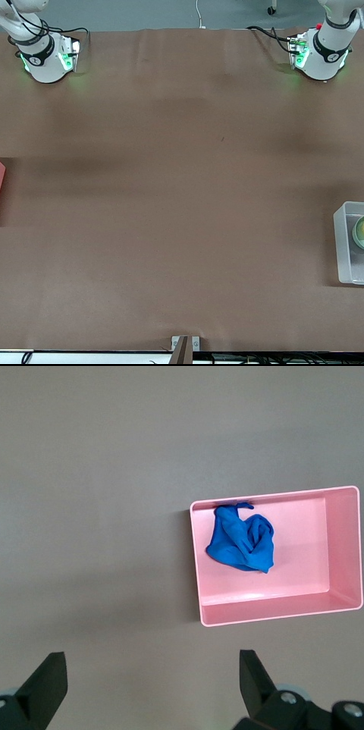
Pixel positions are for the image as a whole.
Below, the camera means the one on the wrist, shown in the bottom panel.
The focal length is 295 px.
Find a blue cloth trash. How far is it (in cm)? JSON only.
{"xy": [240, 540], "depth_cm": 58.8}
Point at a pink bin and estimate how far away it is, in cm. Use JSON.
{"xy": [277, 609], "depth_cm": 61.0}
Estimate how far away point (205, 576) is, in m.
0.657
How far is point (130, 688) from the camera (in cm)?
68.1
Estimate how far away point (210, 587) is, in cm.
66.1
